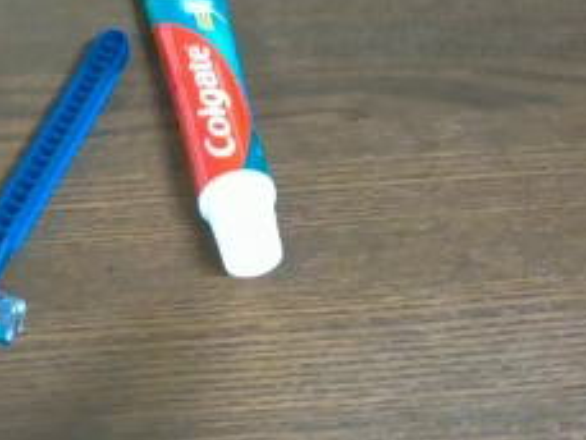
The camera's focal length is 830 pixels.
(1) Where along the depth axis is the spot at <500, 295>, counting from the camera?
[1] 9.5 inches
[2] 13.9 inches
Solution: 1
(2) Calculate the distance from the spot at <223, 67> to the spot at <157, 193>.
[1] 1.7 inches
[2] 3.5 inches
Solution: 1
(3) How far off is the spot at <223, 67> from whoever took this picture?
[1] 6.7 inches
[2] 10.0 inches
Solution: 2
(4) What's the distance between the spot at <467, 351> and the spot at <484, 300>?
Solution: 0.7 inches.
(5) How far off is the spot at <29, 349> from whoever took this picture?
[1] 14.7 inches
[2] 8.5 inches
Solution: 2
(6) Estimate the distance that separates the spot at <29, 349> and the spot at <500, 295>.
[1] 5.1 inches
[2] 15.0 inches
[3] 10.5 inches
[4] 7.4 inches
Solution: 1
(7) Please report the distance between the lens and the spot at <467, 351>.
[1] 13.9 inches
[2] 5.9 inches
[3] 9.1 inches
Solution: 3
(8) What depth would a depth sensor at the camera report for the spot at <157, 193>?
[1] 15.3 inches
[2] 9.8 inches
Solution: 2
